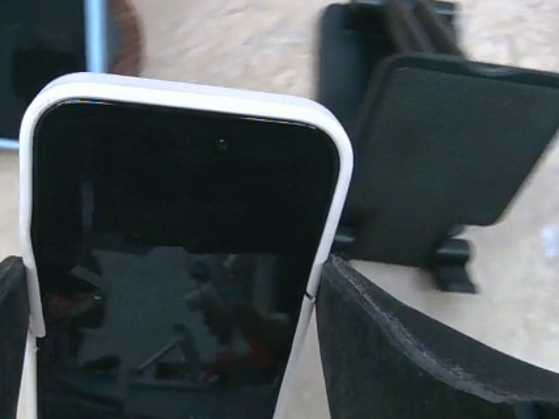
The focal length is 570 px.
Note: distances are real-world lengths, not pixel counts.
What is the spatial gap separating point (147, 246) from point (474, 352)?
7.3 cm

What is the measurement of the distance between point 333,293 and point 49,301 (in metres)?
0.068

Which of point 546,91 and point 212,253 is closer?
point 212,253

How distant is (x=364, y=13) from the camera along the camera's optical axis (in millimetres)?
278

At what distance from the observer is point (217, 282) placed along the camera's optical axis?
0.137 meters

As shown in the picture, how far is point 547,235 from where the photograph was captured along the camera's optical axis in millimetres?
284

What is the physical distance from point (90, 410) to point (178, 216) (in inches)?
2.45

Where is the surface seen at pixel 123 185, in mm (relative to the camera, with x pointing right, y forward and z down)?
(-34, 122, -5)

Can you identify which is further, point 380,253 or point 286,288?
point 380,253

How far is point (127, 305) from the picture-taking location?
13.7 centimetres

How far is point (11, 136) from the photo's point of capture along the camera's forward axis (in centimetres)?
22.3

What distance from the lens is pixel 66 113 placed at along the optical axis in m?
0.111

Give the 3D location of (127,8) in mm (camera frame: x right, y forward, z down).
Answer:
(-75, 271, -99)

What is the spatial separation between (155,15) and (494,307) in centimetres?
20.8

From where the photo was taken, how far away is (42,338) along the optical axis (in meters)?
0.136

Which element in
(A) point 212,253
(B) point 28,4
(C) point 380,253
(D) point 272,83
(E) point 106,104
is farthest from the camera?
(D) point 272,83

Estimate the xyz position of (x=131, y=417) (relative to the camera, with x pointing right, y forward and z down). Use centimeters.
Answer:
(-4.0, 14.9, 5.6)

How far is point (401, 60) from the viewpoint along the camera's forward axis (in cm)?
19.1

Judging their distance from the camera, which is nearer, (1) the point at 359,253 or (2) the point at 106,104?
(2) the point at 106,104

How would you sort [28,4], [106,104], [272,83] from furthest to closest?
[272,83] → [28,4] → [106,104]

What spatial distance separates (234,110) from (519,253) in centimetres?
20.3

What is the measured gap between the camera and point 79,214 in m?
0.124

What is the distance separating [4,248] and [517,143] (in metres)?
0.202
